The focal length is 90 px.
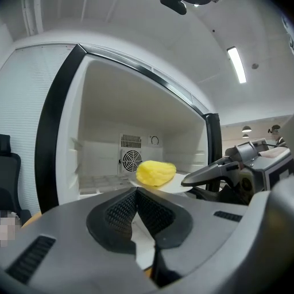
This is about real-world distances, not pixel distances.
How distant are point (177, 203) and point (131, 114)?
0.22 m

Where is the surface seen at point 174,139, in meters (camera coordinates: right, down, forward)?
(0.121, -0.031, 0.371)

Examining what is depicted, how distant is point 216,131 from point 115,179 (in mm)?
363

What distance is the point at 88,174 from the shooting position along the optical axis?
0.724 ft

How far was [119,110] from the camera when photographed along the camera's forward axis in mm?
194

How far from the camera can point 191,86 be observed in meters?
1.72

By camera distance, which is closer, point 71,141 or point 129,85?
point 71,141

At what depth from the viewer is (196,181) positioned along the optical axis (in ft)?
0.44

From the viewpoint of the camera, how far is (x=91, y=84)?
0.10 metres

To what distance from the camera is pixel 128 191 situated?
9.5 cm

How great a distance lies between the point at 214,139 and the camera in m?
0.27

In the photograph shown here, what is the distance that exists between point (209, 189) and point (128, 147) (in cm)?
33.0

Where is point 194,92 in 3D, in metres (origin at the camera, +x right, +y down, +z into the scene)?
(1.197, -1.304, 1.798)

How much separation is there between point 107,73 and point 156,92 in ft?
0.29

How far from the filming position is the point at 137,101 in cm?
16.6

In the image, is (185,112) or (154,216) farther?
(185,112)

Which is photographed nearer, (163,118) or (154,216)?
(154,216)
